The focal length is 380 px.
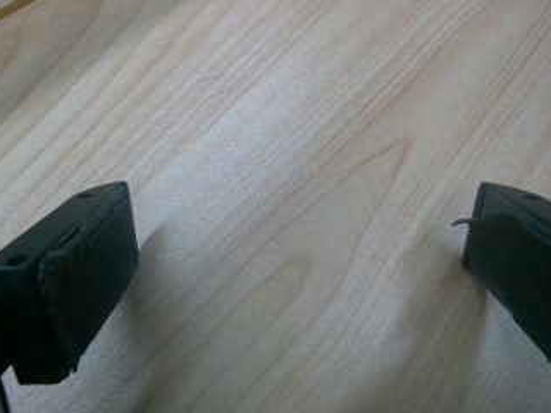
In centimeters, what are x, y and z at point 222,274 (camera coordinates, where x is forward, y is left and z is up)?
(9.7, 1.4, -1.8)

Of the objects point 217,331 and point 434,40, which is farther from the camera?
point 434,40

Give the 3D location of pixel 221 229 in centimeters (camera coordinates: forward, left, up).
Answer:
(10.2, 1.5, -0.6)

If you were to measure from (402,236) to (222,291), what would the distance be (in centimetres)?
5.0

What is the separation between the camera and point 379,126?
116 millimetres

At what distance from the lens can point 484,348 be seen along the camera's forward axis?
0.295ft

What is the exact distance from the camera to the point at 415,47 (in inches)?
5.10

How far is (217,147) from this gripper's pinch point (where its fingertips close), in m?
0.033

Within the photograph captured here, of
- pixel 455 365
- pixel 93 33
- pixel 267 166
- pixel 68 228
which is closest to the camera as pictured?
pixel 68 228

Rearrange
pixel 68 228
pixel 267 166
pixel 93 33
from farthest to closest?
pixel 93 33 > pixel 267 166 > pixel 68 228

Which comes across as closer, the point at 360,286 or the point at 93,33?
the point at 360,286

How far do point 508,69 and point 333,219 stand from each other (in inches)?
3.28

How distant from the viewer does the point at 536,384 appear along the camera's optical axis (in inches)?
3.41

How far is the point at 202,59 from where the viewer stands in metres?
0.126

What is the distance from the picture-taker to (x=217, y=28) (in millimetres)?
132

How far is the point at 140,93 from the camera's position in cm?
12.0

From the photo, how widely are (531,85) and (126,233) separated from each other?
13.3 centimetres

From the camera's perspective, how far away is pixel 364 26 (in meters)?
0.133

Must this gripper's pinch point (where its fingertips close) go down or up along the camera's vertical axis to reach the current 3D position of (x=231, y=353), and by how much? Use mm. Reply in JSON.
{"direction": "down", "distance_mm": 33}

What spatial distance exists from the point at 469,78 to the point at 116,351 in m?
0.133

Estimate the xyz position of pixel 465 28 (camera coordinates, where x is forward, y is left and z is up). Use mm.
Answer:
(134, -68, 64)

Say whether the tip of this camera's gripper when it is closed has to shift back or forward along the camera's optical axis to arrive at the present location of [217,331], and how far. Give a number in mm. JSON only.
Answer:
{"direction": "back", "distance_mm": 21}

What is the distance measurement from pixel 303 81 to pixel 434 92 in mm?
43

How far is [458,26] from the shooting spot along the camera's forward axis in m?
0.134

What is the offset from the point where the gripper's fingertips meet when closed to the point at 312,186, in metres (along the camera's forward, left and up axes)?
(-0.004, -0.002, 0.008)

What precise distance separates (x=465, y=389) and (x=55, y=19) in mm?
172
